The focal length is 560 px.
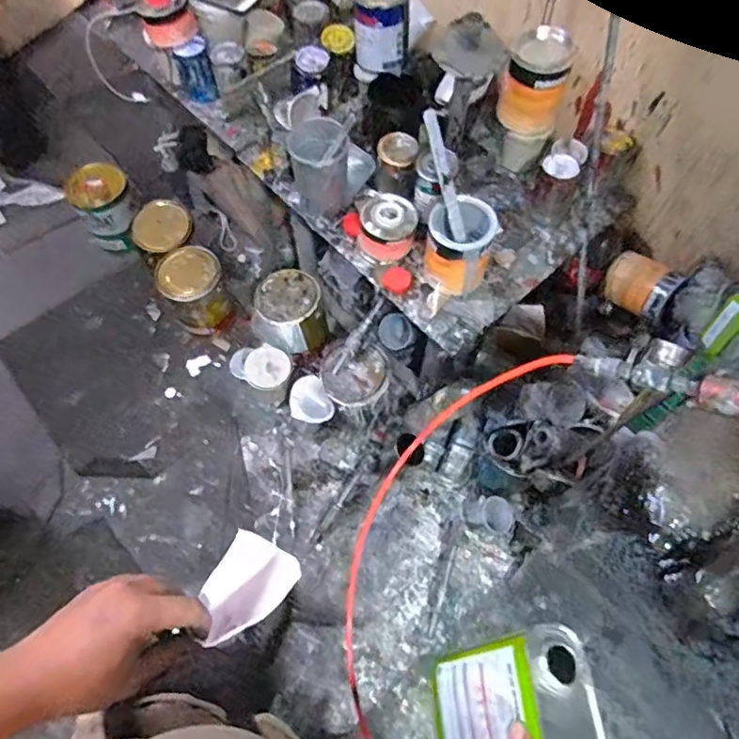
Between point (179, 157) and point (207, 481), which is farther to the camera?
point (179, 157)

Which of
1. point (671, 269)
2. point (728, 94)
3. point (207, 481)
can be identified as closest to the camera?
point (728, 94)

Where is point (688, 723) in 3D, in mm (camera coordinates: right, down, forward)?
(611, 678, 1074)

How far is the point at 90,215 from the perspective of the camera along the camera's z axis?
5.019 feet

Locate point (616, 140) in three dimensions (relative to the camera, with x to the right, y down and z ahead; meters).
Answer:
(0.456, -0.423, 1.035)

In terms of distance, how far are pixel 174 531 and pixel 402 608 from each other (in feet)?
1.894

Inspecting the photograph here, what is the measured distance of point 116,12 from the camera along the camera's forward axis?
4.279 ft

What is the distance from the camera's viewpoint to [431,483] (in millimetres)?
1384

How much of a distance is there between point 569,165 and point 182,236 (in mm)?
1011

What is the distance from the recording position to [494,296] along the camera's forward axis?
985 millimetres

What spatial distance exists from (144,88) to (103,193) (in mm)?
315

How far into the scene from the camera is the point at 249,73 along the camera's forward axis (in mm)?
1114

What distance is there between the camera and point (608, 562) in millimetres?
1110

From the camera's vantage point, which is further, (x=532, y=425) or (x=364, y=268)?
(x=532, y=425)

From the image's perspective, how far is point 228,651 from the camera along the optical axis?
3.672 ft

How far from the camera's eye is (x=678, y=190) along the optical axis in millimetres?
1006

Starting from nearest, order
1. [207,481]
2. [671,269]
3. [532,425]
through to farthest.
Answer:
[671,269], [532,425], [207,481]

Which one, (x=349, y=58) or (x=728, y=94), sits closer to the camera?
(x=728, y=94)

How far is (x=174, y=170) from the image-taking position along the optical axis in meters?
1.637

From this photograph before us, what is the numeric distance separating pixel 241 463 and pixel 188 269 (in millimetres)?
504

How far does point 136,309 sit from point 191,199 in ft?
1.193

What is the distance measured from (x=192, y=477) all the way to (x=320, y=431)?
0.337 meters

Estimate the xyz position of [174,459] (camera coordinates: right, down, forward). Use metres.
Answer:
(-0.489, 0.225, 1.406)
